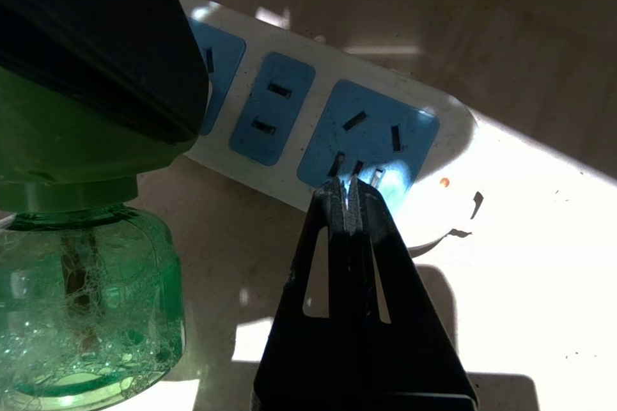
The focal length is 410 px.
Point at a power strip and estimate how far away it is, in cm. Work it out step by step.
Location: (318, 116)
Endpoints: (285, 202), (343, 52)
Size in the image = √((343 - 285)² + (202 - 52)²) = 161 px
Physical size ≈ 4.8 cm
Depth = focal length × physical size / size in the image = 410 × 4.8 / 161 = 12.2 cm
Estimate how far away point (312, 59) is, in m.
0.123
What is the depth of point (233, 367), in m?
0.121
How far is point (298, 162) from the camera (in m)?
0.123
